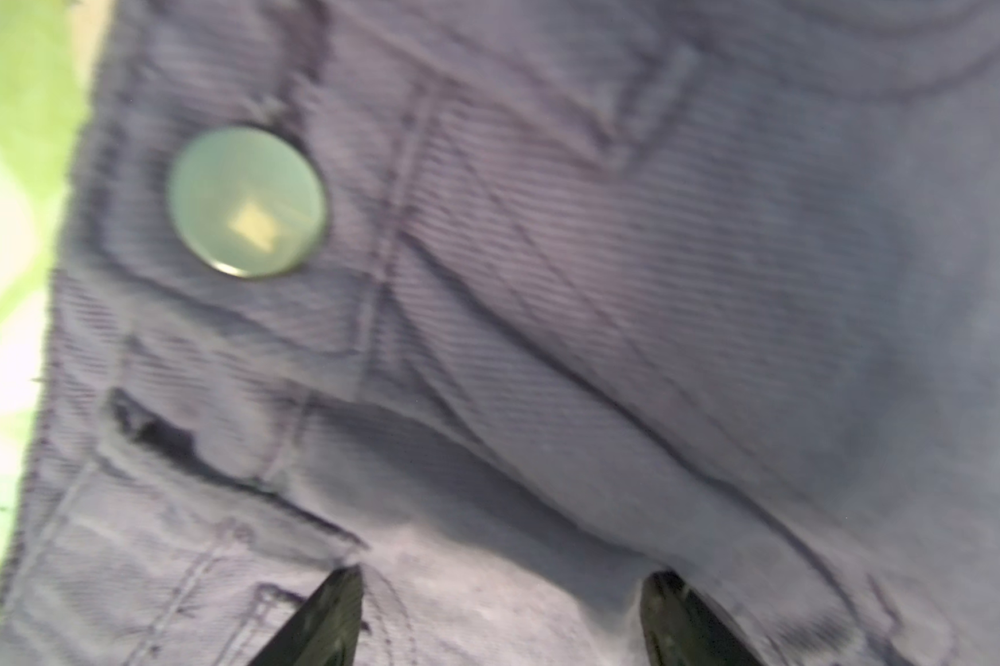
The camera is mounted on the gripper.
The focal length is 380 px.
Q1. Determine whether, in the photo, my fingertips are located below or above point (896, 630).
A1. Above

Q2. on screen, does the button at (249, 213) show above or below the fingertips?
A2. Above

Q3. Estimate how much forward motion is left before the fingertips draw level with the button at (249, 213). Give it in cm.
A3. Approximately 1.3 cm

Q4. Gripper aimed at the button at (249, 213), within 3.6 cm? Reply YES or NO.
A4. NO

